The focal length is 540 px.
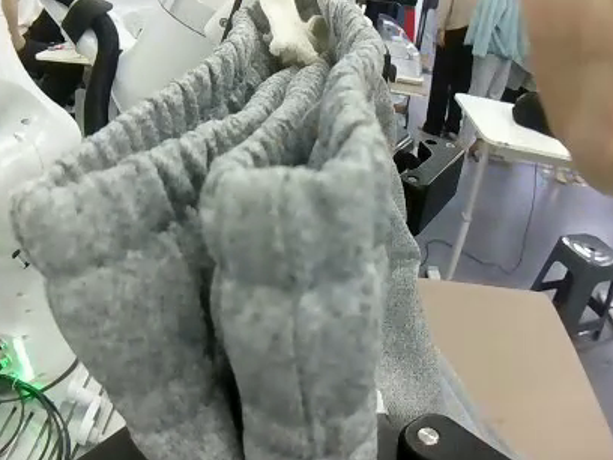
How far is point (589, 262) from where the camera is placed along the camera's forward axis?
2.023 m

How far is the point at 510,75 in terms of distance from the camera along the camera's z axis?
13.017 ft

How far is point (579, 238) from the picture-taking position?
220.1 cm

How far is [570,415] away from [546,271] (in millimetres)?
1779

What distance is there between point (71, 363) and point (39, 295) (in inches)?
5.35

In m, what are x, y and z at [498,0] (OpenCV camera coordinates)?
(1.335, -1.568, 3.375)

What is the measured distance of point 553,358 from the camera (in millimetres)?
753

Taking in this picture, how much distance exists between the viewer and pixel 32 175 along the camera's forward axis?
637 millimetres

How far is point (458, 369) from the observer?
0.719 m

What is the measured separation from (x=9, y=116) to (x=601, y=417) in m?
0.895

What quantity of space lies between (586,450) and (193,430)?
69.2 cm

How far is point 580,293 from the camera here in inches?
81.75

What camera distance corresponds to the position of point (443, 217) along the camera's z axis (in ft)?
10.316

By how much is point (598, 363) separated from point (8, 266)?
89.51 inches

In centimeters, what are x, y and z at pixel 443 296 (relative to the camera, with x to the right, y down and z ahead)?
(22.5, 11.0, 86.9)

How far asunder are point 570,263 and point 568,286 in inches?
5.01

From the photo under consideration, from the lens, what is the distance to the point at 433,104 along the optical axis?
442.3 cm

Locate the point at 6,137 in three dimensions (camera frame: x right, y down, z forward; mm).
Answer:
(-386, -115, 621)
